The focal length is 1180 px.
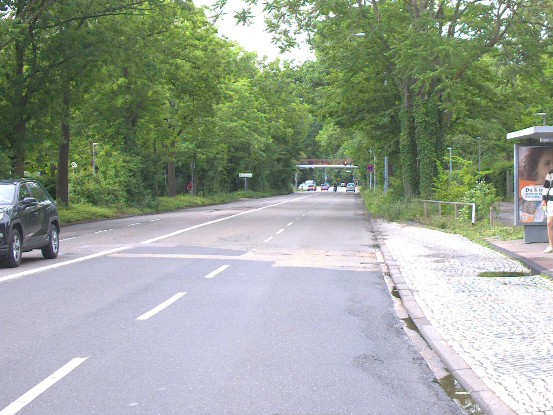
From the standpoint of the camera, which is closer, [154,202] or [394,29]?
[394,29]

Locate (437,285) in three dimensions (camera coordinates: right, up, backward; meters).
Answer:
(2.53, -1.22, -18.55)

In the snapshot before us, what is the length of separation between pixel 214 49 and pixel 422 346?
5694 cm

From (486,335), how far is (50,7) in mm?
35893

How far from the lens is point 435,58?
43.9m

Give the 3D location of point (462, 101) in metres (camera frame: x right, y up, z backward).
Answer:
(7.48, 4.24, -47.55)

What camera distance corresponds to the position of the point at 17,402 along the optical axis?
839 centimetres

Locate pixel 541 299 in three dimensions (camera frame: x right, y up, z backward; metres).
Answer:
(3.54, -1.23, -15.80)

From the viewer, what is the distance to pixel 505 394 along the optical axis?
905cm

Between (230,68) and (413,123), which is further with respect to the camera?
(230,68)

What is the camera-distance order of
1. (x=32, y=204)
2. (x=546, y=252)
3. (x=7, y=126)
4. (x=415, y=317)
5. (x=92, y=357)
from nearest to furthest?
(x=92, y=357) → (x=415, y=317) → (x=32, y=204) → (x=546, y=252) → (x=7, y=126)

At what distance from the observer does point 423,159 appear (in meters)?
50.5

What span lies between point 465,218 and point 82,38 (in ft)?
51.6

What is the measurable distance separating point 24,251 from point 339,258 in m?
7.17

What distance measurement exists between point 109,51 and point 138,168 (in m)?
21.6

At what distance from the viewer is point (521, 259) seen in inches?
920

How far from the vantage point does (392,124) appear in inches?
2036

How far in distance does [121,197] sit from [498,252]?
3724 cm

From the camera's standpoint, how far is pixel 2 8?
40887mm

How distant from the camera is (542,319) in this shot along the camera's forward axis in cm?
1342

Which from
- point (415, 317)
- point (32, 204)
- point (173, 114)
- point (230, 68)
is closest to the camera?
point (415, 317)

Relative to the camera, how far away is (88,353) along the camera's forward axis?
1054cm

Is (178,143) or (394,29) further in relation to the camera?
(178,143)
